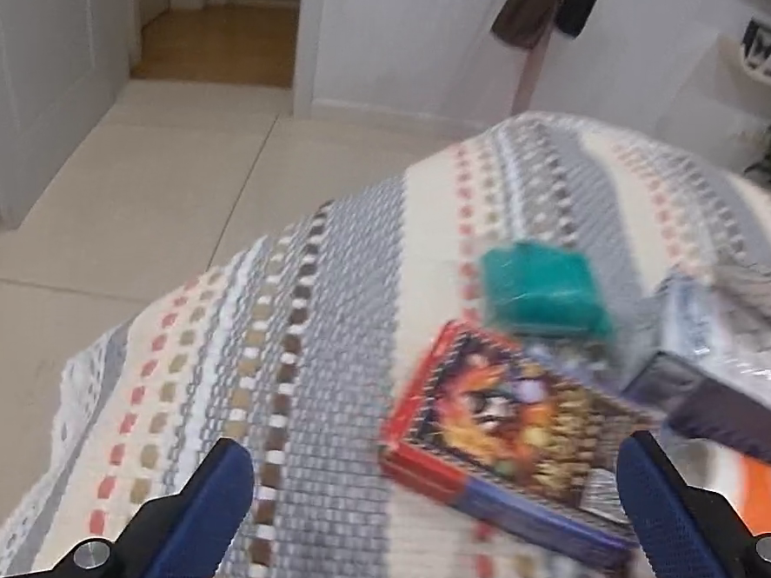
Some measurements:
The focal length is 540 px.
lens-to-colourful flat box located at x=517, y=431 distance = 0.168 m
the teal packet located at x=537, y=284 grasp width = 0.049 m
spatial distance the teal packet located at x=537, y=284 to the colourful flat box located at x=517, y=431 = 0.065 m
